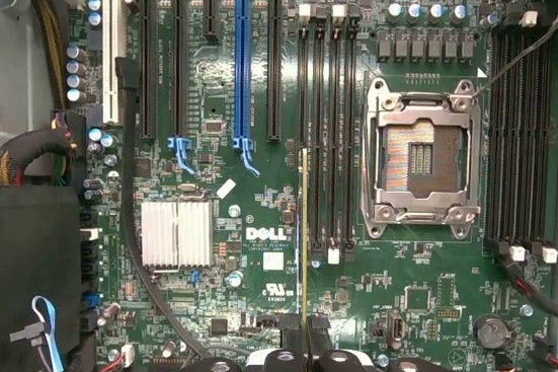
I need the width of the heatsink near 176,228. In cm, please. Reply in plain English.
From the image, the width of the heatsink near 176,228 is estimated at 4.5 cm.
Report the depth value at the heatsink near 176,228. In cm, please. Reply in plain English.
The distance between the lens and the heatsink near 176,228 is 26.0 cm.
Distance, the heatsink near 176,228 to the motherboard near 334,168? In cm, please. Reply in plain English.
The straight-line distance between the heatsink near 176,228 and the motherboard near 334,168 is 11.0 cm.
